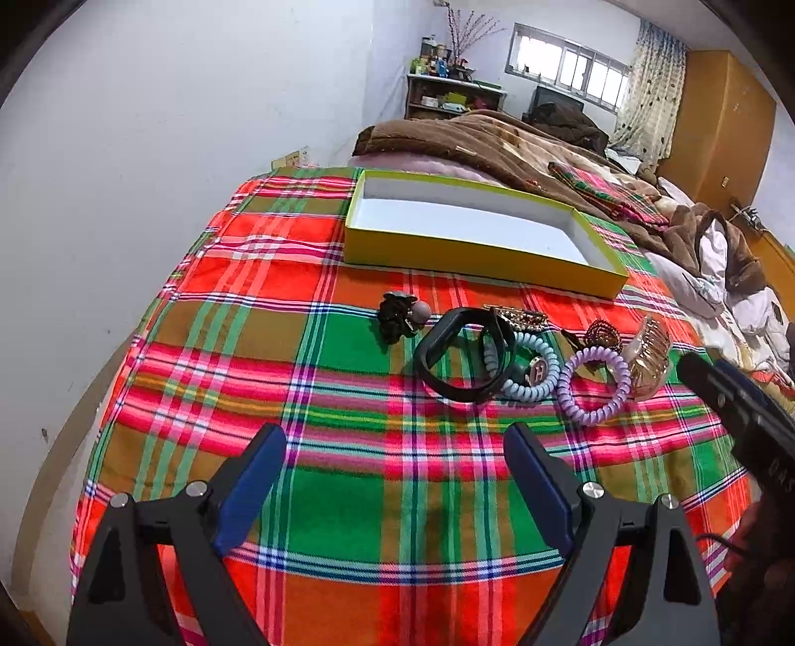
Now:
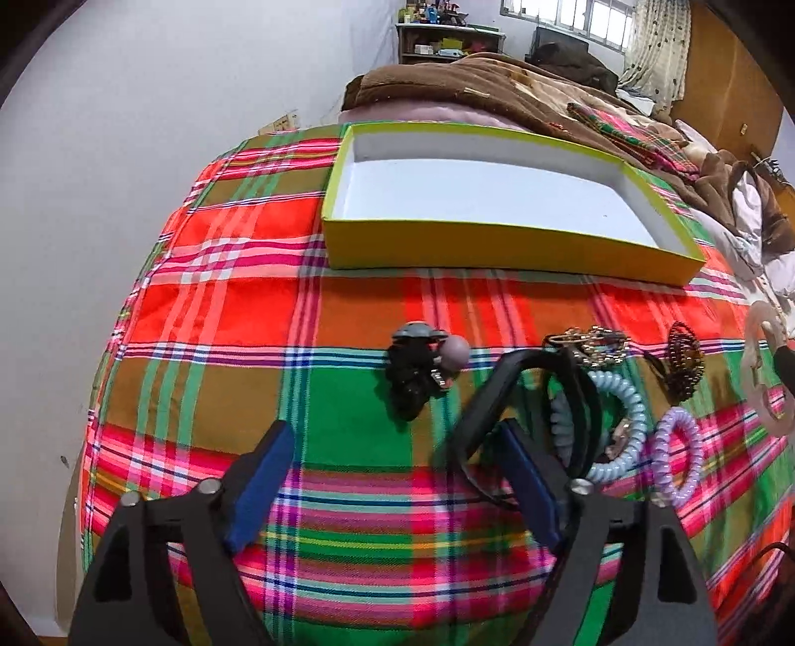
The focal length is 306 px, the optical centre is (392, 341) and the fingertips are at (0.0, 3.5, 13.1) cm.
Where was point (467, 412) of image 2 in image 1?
[426, 336]
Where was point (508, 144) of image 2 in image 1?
[484, 195]
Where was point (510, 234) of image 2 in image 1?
[464, 248]
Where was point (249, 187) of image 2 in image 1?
[282, 204]
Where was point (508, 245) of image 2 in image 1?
[463, 256]
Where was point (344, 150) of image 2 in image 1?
[358, 189]
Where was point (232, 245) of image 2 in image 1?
[273, 240]
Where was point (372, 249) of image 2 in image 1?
[374, 251]
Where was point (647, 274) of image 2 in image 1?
[576, 286]
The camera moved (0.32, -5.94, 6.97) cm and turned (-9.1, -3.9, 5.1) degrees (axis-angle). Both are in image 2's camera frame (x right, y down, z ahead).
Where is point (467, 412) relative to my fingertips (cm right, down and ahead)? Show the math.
Match in image 1: (426, 336)
Lens distortion: small
Without the rotation = (426, 336) rotated by (9.1, 3.9, -5.1) degrees = (445, 283)
Parallax in y = 283 - 412 = -129 px
Pixels from centre = 283 - 341 = -58 px
Depth = (focal length · move down - pixels from centre · move ahead) / parallax = (306 · (-5.94) - (-58) · 6.97) / (-129) = (-1817.64 - (-404.26)) / (-129) = -1413.38 / (-129) = 11.0 cm
Right of the camera ≈ 2.8 cm
Down from the camera ≈ 2.7 cm
From the fingertips = (right, down, depth) - fingertips = (2.8, 2.7, 11.0) - (0.0, 3.5, 13.1) = (2.8, -0.8, -2.1) cm
If I closed now, would that point be between the fingertips? maybe
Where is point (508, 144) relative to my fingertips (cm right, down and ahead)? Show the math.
Match in image 1: (484, 195)
Lens distortion: too large to triangulate
Depth ≈ 21.9 cm
Right of the camera ≈ 10.5 cm
Down from the camera ≈ -17.8 cm
From the fingertips = (right, down, depth) - fingertips = (10.5, -17.8, 21.9) - (0.0, 3.5, 13.1) = (10.5, -21.3, 8.8) cm
If I closed now, would that point be between the fingertips? no
